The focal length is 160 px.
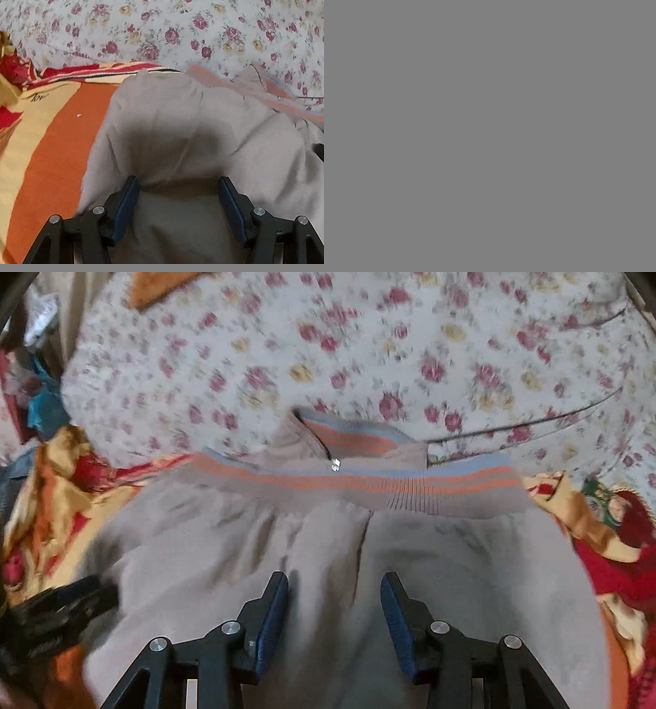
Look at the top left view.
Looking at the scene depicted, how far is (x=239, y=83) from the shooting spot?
24.6 centimetres

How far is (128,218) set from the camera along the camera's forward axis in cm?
8.5

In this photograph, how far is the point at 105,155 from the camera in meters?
0.120

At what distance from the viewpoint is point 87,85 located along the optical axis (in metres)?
0.244

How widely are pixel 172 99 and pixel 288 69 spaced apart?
0.296 metres

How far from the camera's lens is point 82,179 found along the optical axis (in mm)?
130

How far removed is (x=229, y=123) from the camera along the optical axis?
0.131 metres

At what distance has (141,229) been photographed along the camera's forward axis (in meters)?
0.092

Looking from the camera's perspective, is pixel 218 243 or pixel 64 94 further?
pixel 64 94

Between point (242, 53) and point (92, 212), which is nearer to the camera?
point (92, 212)

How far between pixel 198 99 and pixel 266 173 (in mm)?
93

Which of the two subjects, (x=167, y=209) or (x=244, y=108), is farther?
(x=244, y=108)

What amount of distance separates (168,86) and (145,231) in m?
0.145

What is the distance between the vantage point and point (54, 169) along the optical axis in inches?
5.16

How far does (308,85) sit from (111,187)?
0.442 meters

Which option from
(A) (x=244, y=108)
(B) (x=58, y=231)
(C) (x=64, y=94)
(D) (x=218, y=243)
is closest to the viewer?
(B) (x=58, y=231)

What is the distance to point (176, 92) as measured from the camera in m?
0.163

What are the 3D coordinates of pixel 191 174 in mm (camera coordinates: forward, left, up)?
(111, -21, -31)

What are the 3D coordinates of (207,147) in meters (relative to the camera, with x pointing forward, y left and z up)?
(0.118, -0.034, -0.011)

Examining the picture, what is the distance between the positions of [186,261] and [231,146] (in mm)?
92

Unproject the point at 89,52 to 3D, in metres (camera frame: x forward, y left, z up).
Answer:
(0.262, 0.145, 0.156)

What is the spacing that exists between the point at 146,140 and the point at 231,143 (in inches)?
2.69

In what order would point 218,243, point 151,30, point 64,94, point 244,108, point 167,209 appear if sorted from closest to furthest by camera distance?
point 218,243 → point 167,209 → point 244,108 → point 64,94 → point 151,30
